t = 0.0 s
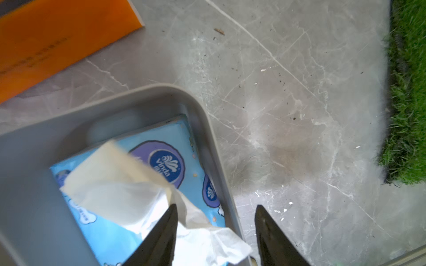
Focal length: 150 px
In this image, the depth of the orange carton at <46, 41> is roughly 96 mm.
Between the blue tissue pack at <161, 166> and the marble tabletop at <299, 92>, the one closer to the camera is the blue tissue pack.
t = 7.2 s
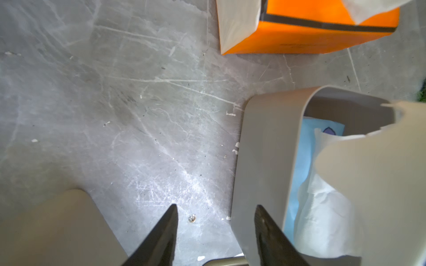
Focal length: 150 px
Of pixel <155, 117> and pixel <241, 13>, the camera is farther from pixel <155, 117>.
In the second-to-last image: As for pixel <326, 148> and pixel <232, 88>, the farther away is pixel <326, 148>.
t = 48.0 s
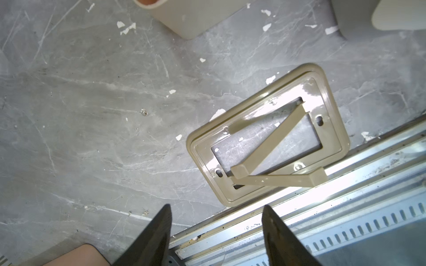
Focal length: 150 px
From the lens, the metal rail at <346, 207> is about 212 mm away.
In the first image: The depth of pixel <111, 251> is 119 mm.
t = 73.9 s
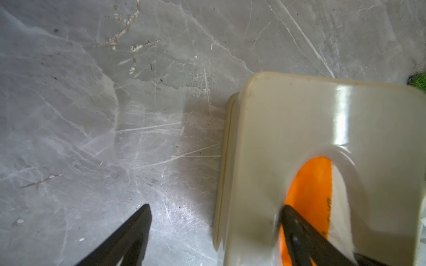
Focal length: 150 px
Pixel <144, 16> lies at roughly 149 mm from the camera.
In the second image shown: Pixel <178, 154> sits 168 mm from the camera.
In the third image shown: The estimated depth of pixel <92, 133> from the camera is 224 mm.
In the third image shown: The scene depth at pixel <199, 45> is 179 mm.
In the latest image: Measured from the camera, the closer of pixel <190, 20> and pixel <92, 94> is pixel <92, 94>.
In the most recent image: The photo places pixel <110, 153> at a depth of 148 mm.
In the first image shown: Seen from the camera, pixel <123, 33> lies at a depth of 135 mm.
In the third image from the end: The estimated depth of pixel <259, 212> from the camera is 83 mm.
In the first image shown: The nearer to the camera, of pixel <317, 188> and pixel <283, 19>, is pixel <283, 19>.
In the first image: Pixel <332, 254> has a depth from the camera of 248 mm.
